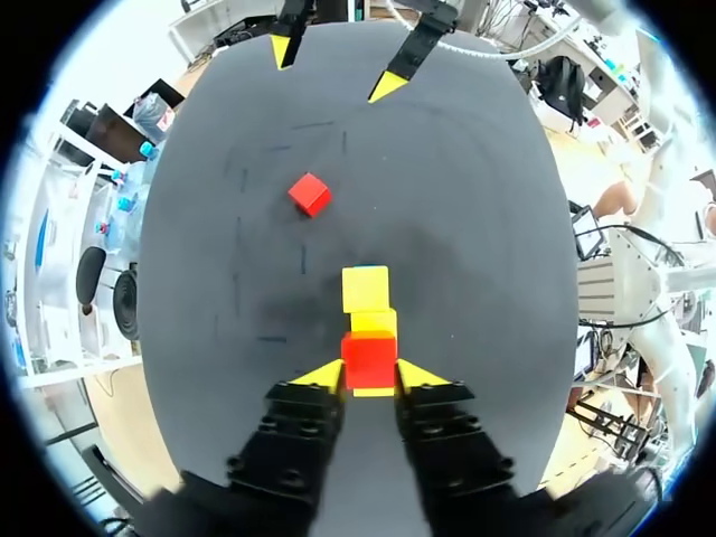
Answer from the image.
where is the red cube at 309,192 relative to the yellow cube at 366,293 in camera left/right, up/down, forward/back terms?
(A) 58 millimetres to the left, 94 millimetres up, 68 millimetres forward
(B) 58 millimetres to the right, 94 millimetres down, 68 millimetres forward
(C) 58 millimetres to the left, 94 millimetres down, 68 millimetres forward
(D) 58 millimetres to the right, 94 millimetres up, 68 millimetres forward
A
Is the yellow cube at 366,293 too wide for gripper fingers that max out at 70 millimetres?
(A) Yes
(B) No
B
